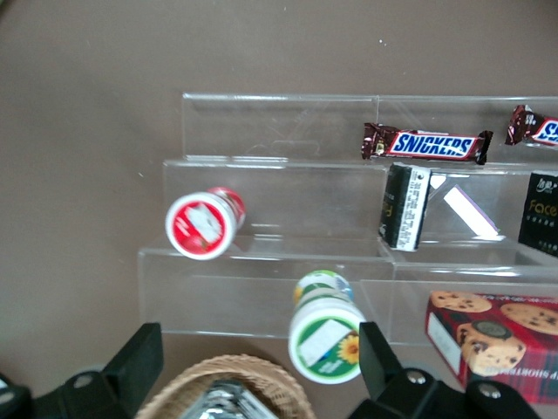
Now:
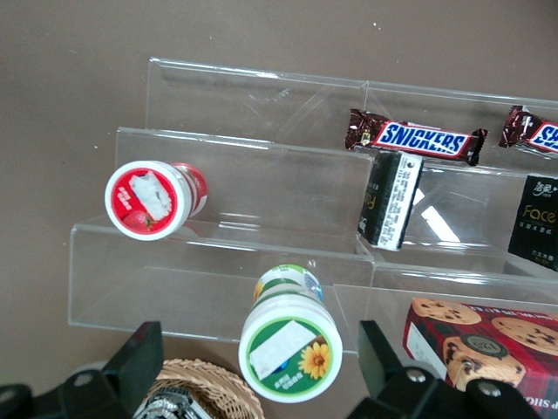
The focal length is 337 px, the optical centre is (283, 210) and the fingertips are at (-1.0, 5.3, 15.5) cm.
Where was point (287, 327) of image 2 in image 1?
[326, 325]
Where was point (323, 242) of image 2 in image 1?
[349, 246]
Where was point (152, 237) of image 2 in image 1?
[207, 257]
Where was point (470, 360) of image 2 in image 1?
[478, 342]
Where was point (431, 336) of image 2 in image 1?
[447, 324]
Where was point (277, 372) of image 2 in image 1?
[321, 360]
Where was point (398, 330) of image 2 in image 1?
[420, 318]
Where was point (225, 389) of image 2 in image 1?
[271, 379]
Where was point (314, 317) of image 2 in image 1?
[347, 315]
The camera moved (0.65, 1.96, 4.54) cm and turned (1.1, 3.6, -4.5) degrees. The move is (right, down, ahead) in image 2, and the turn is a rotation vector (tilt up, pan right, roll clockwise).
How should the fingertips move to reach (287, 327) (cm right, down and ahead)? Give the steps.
Same point in image 1: (326, 325)
Lens distortion: small
Corrected for the turn = (326, 325) rotated by (-1.1, -3.6, 4.5) degrees = (295, 334)
Disparity in x = 295 - 287 = 8 px, too small to triangulate
Depth ≈ 17.2 cm
Right of the camera = (x - centre x) · depth / focal length = (287 - 283) · 17.2 / 337 = 0.2 cm
Down from the camera = (y - centre y) · depth / focal length = (327 - 210) · 17.2 / 337 = 6.0 cm
Offset = (right, down, depth) - fingertips = (0.2, 6.0, 17.2) - (-1.0, 5.3, 15.5) = (1.2, 0.7, 1.7) cm
Would the fingertips close on that exact spot? no
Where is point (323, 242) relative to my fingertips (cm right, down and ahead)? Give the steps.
Same point in image 1: (349, 246)
Lens distortion: small, but the point shifts too little to triangulate reliably
Depth ≈ 39.2 cm
Right of the camera = (x - centre x) · depth / focal length = (323 - 283) · 39.2 / 337 = 4.7 cm
Down from the camera = (y - centre y) · depth / focal length = (242 - 210) · 39.2 / 337 = 3.7 cm
Offset = (right, down, depth) - fingertips = (4.7, 3.7, 39.2) - (-1.0, 5.3, 15.5) = (5.7, -1.6, 23.7) cm
Would the fingertips close on that exact spot? no
